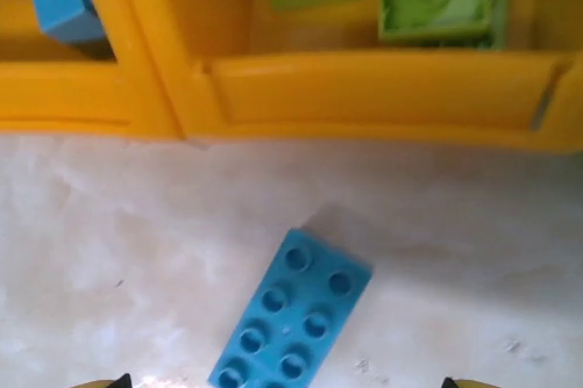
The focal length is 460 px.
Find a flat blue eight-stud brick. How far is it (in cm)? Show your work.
Location: (290, 324)
Endpoints: (248, 304), (329, 349)
Size in pixels = √((329 − 248)² + (349 − 304)²) = 93 px
True size ≈ 3.1 cm
Distance = focal length × true size ÷ size in pixels = 460 × 3.1 ÷ 93 = 15.3 cm
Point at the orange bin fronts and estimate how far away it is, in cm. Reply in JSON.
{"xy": [374, 92], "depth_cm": 12.3}
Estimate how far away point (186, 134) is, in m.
0.148
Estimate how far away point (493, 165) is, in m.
0.156
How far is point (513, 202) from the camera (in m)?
0.155
